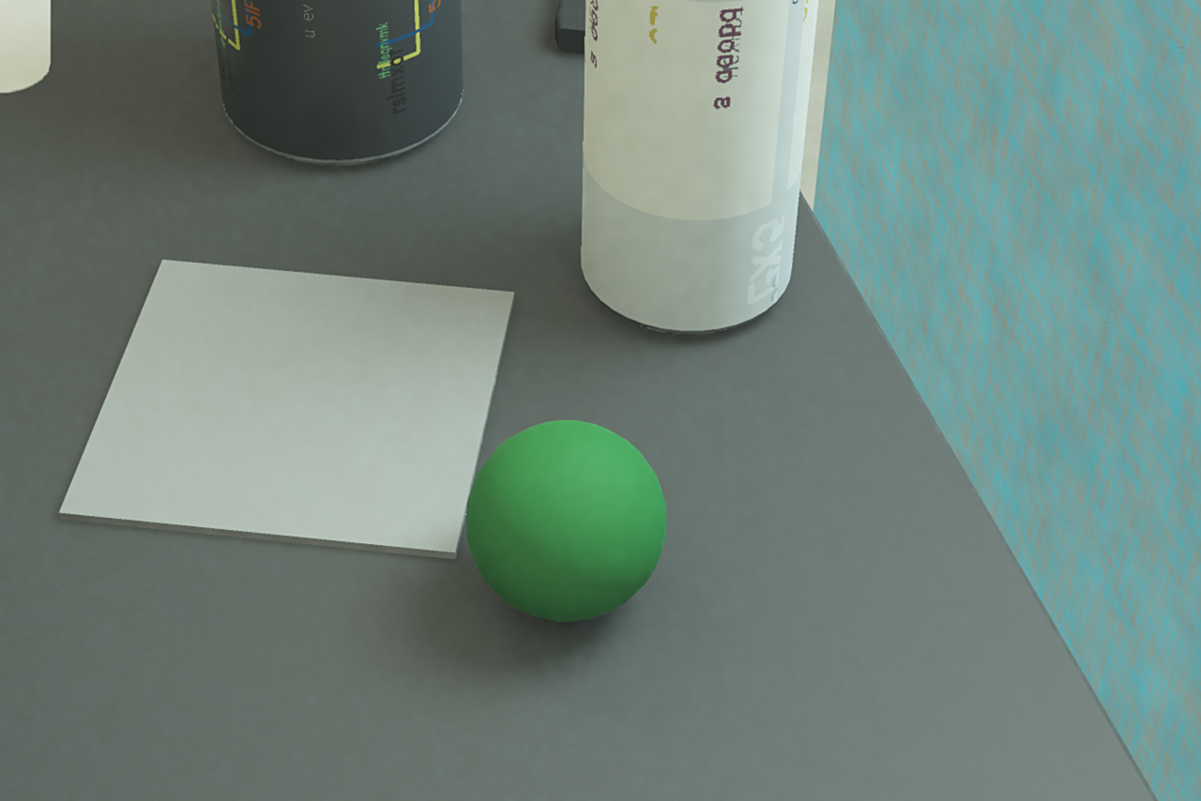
- Of the tile at (x=296, y=410) and the ball at (x=566, y=521), which one is farther from the camera? Tell me briefly.
- the tile
- For my depth test, please say which of the spot at pixel (x=497, y=513) and the spot at pixel (x=1190, y=706) is the farther object. Tell me briefly.
- It would be the spot at pixel (x=1190, y=706).
- Tell me how far it is between the ball at (x=566, y=521) and the spot at pixel (x=261, y=72). Tell me briefly.
- ~19 cm
- Where along the depth axis is the spot at pixel (x=915, y=4), counting from the camera? Tell me briefly.
- Looks like 142 cm.
